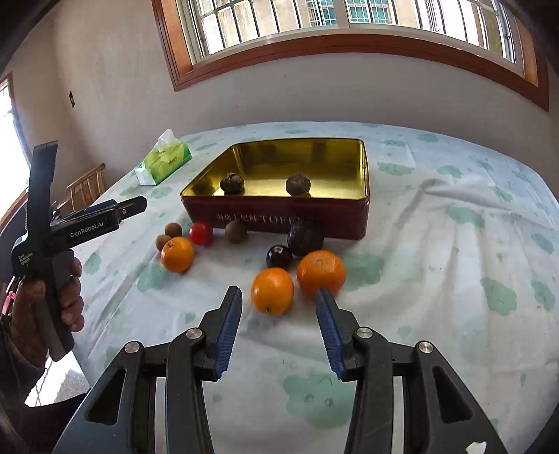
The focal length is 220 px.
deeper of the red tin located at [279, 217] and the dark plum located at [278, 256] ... The red tin
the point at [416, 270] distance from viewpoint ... 17.7 cm
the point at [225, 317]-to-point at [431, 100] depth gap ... 33.4 cm
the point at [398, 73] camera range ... 42.0 cm
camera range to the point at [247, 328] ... 17.2 cm
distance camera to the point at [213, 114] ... 80.2 cm
